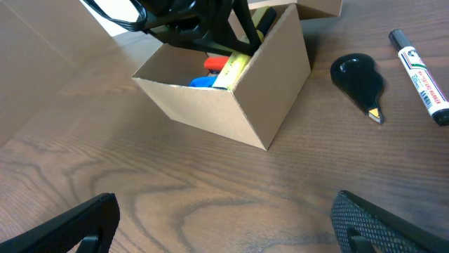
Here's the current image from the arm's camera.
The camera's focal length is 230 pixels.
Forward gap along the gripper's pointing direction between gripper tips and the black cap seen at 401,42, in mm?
202
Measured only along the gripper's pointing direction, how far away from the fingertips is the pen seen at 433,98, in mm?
122
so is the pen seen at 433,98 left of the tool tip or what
No
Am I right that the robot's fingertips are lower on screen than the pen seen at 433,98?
Yes
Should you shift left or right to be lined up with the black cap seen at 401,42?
right
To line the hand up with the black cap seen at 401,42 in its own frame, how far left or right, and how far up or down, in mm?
right: 202, up: 51
